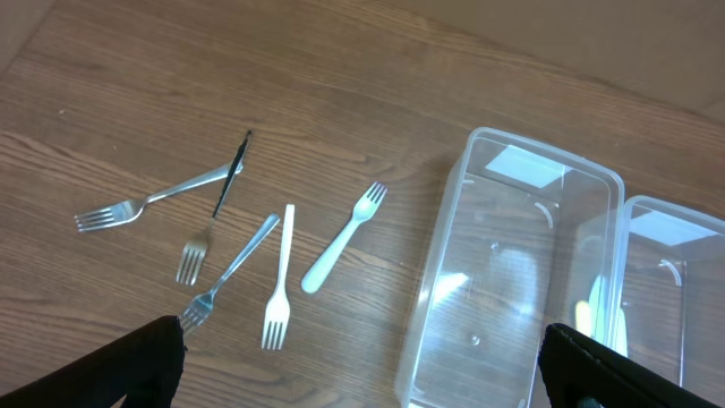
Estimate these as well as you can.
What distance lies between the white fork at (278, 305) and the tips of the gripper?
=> 351 mm
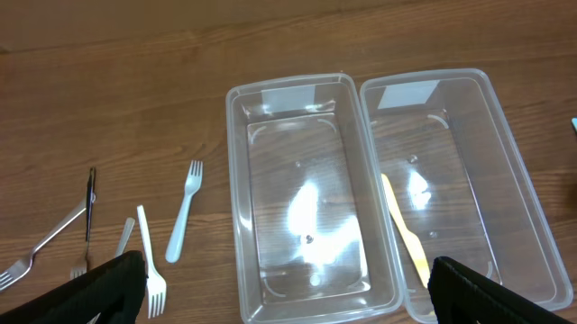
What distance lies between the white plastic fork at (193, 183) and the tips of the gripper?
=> 411 mm
